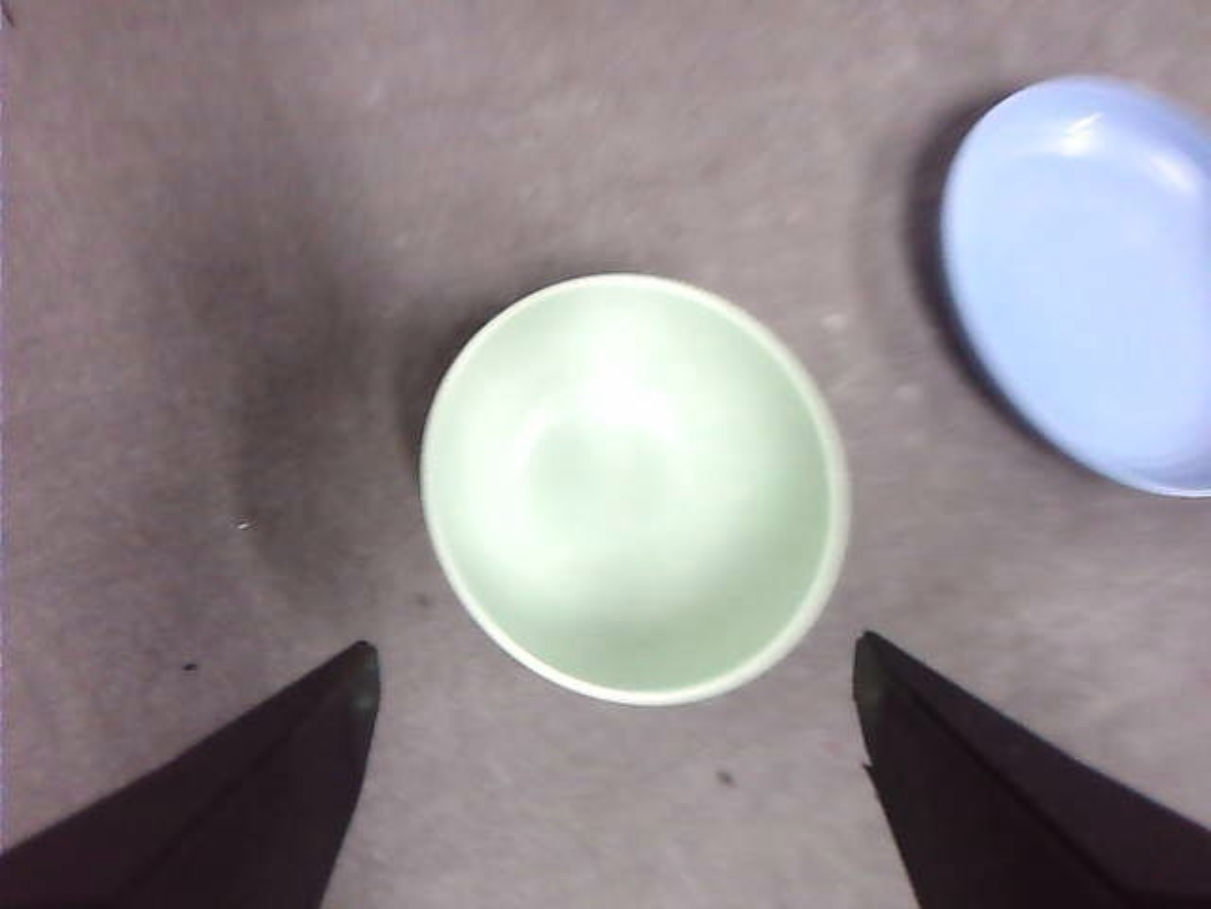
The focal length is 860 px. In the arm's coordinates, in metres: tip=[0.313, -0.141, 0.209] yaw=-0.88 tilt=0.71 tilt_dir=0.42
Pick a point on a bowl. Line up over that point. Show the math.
Bowl: pixel (634, 481)
Where the gripper would land: (506, 708)
Error right in the picture ≈ 0.044 m
Error up in the picture ≈ 0.082 m
Picture right, in the arm's axes = (cos(yaw), sin(yaw)) = (cos(-0.88), sin(-0.88)) = (0.637, -0.771)
Picture up, in the arm's axes = (-sin(yaw), cos(yaw)) = (0.771, 0.637)
Move = error right * picture right + error up * picture up = 0.044 * (0.637, -0.771) + 0.082 * (0.771, 0.637) = (0.091, 0.018) m
New position = tip + move = (0.313, -0.141) + (0.091, 0.018) = (0.404, -0.123) m
Distance to move = sqrt(0.091^2 + 0.018^2) = 0.093 m
Lined up already (within 0.02 m)? 0.093 >= 0.02, so no
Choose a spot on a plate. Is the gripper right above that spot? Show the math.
Plate: pixel (1100, 267)
Where the gripper would land: (506, 708)
Error right in the picture ≈ 0.269 m
Error up in the picture ≈ 0.197 m
Picture right, in the arm's axes = (cos(yaw), sin(yaw)) = (cos(-0.88), sin(-0.88)) = (0.637, -0.771)
Picture up, in the arm's axes = (-sin(yaw), cos(yaw)) = (0.771, 0.637)
Move = error right * picture right + error up * picture up = 0.269 * (0.637, -0.771) + 0.197 * (0.771, 0.637) = (0.323, -0.082) m
New position = tip + move = (0.313, -0.141) + (0.323, -0.082) = (0.636, -0.223) m
Distance to move = sqrt(0.323^2 + (-0.082)^2) = 0.333 m
Lined up (within 0.02 m)? 0.333 >= 0.02, so no
